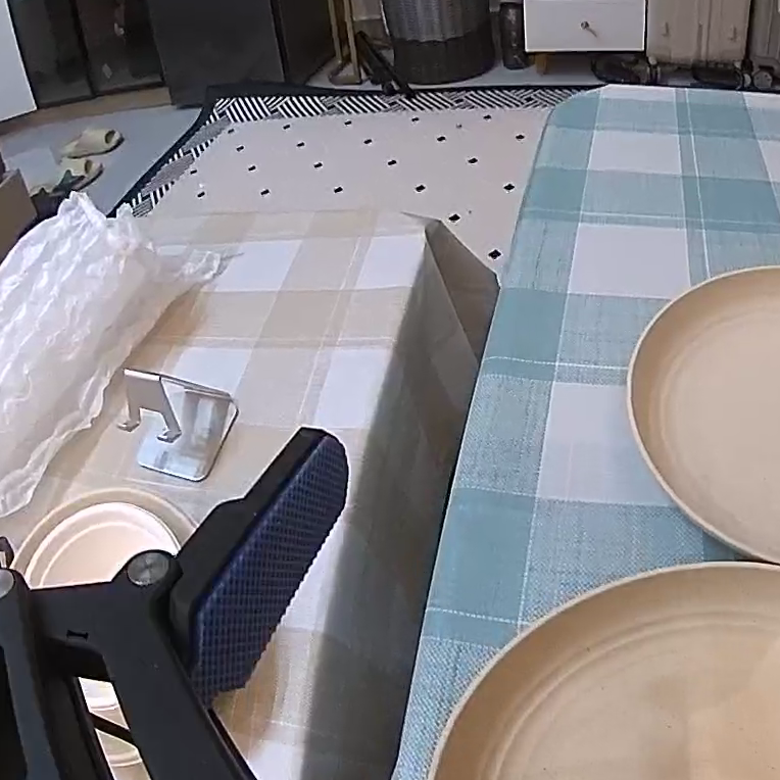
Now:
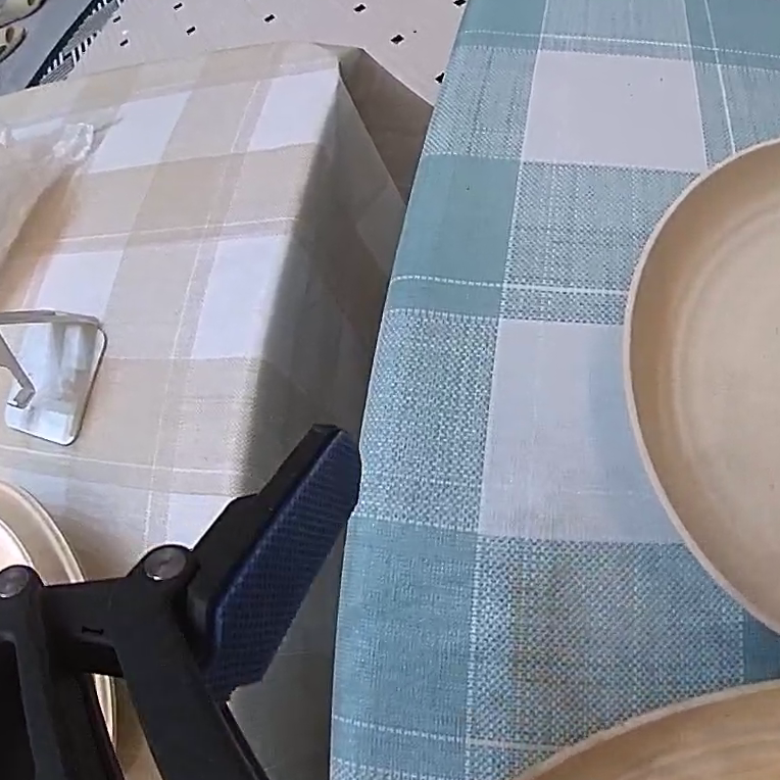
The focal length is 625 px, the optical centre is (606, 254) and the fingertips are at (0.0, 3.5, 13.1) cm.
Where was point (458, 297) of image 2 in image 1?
[528, 370]
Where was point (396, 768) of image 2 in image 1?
[468, 640]
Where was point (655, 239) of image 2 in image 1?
[648, 331]
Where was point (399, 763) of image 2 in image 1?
[470, 637]
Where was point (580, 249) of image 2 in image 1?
[605, 344]
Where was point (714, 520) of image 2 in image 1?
[696, 492]
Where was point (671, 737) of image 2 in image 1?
[668, 607]
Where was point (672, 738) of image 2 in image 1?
[669, 608]
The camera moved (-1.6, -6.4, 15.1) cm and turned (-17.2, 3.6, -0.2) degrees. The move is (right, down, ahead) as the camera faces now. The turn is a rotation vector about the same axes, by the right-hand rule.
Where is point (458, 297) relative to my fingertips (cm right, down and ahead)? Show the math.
In image 1: (528, 370)
Lens distortion: small
Without the rotation = (528, 370) rotated by (17.2, -3.6, 0.2) degrees = (488, 181)
Parallax in y = 181 - 297 = -116 px
Pixels from centre = 181 - 254 = -73 px
Depth = (focal length · move down - pixels from centre · move ahead) / parallax = (625 · (-6.4) - (-73) · 15.1) / (-116) = (-4000 - (-1102.3)) / (-116) = -2897.7 / (-116) = 25.0 cm
Right of the camera = (x - centre x) · depth / focal length = (458 - 606) · 25.0 / 625 = -5.9 cm
Down from the camera = (y - centre y) · depth / focal length = (297 - 254) · 25.0 / 625 = 1.7 cm
Offset = (right, down, depth) - fingertips = (-5.9, 1.7, 25.0) - (0.0, 3.5, 13.1) = (-5.9, -1.8, 11.9) cm
Would the fingertips close on that exact spot? no
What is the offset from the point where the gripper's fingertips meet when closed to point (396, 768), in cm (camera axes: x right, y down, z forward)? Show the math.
In image 1: (468, 640)
Lens distortion: too large to triangulate
Depth ≈ 14.5 cm
Right of the camera ≈ -6.9 cm
Down from the camera ≈ 17.0 cm
Offset = (right, down, depth) - fingertips = (-6.9, 17.0, 14.5) - (0.0, 3.5, 13.1) = (-6.9, 13.5, 1.4) cm
Would the fingertips close on that exact spot? no
